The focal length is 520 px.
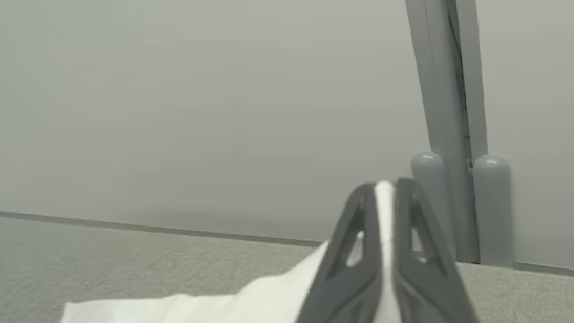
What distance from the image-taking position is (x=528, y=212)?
1.763 ft

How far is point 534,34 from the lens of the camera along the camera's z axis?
0.428 meters

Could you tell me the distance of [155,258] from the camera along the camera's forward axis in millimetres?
355

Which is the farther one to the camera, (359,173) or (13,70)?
(13,70)

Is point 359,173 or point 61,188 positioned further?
point 61,188

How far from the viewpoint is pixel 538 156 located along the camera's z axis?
1.620ft

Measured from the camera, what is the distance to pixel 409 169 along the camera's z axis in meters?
0.590

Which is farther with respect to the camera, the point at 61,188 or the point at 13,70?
the point at 61,188

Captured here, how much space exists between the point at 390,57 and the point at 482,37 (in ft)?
0.321

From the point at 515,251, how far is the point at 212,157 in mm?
415

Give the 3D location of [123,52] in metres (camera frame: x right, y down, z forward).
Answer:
(-0.204, -0.138, 0.694)

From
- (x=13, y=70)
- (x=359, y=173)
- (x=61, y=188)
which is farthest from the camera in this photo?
(x=61, y=188)

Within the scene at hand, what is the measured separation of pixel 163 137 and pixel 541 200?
507 millimetres

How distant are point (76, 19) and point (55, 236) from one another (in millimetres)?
379

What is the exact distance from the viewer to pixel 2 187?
1.054 m

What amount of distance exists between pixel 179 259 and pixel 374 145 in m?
0.311

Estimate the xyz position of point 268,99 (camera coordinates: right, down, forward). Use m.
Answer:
(-0.022, -0.075, 0.628)

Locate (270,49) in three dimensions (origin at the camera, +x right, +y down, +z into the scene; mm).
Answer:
(-18, -125, 584)

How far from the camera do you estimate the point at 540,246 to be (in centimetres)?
55.6

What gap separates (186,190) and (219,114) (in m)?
0.172

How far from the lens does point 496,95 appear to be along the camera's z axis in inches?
18.88

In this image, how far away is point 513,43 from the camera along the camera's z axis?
17.38 inches

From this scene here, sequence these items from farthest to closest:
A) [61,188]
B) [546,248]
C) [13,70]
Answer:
[61,188]
[13,70]
[546,248]
